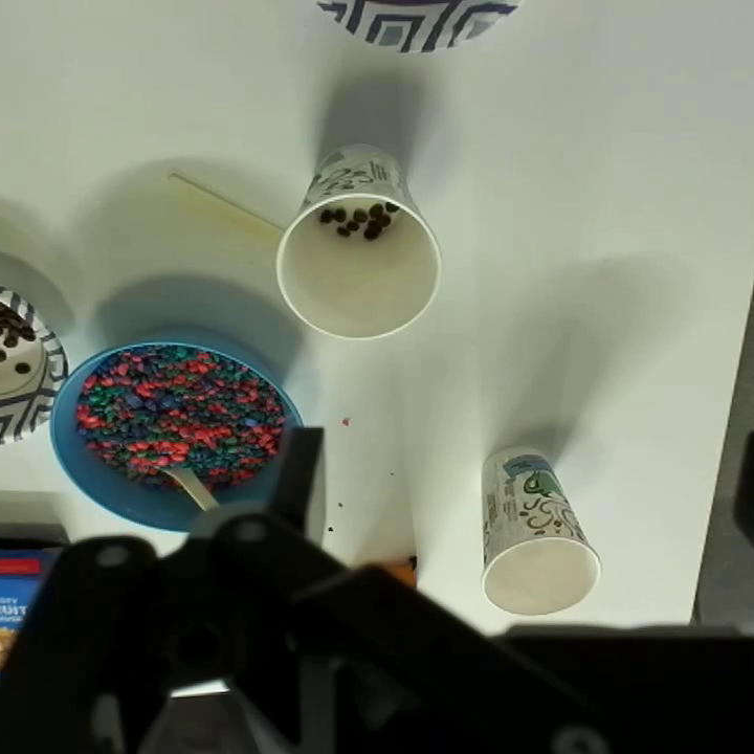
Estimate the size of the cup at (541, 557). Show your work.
Actual size ≈ 12.4 cm
Endpoints: (541, 455), (541, 614)
Size in pixels = 614 - 455 = 159 px
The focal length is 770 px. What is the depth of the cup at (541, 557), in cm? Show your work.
Depth = focal length × actual size / size in pixels = 770 × 12.4 / 159 = 60.1 cm
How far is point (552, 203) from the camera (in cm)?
50.3
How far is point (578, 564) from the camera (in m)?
0.555
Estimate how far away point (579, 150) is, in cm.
48.2
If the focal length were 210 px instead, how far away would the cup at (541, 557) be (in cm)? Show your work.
Depth = focal length × actual size / size in pixels = 210 × 12.4 / 159 = 16.4 cm
